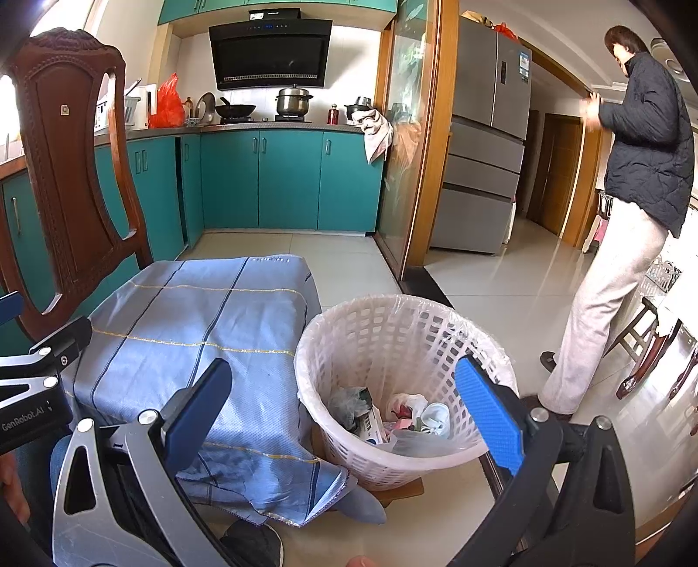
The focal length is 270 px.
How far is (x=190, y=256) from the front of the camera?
1.45 meters

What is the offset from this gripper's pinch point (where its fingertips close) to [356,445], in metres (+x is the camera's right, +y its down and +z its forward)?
(0.009, 0.104, 0.073)

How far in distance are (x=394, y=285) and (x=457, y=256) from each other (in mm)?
753

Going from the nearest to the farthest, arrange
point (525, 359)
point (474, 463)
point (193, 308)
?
1. point (193, 308)
2. point (474, 463)
3. point (525, 359)

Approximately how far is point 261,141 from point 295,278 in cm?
140.3

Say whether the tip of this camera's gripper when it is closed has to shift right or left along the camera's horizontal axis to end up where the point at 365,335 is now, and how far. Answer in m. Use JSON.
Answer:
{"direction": "right", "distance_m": 0.030}

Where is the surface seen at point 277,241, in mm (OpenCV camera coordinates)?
(-453, -277, 1753)

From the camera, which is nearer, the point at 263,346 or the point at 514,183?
the point at 263,346

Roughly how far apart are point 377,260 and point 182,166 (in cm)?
131.0

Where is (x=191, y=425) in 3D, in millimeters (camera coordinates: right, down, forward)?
(-51, 47, 69)

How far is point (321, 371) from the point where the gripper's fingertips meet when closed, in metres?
0.23

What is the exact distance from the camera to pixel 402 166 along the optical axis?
1413 millimetres

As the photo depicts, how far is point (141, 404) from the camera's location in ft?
0.78

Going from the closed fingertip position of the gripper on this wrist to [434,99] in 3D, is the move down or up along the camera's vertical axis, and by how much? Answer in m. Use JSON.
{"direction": "up", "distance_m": 0.862}

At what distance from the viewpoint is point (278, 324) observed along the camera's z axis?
1.326 ft

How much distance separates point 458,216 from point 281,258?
5.107 feet

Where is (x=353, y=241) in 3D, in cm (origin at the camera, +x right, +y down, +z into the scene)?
(5.6, -29.0, 187.6)

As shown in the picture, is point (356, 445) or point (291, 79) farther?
point (291, 79)

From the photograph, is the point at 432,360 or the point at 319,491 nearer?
the point at 319,491

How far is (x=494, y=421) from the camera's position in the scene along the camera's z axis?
2.86 inches

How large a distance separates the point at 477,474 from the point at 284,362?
0.64m

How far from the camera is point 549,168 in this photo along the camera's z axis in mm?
3257

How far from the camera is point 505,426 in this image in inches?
2.55

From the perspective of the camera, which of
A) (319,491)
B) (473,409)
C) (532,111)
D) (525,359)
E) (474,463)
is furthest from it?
(532,111)

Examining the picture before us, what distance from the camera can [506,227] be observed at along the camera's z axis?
185.0 cm

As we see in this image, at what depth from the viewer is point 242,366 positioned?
0.33 m

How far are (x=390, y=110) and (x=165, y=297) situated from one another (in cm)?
178.7
